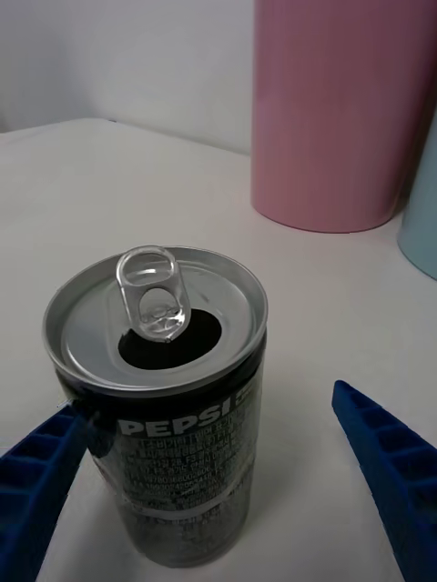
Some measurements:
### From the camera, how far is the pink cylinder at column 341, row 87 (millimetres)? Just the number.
254

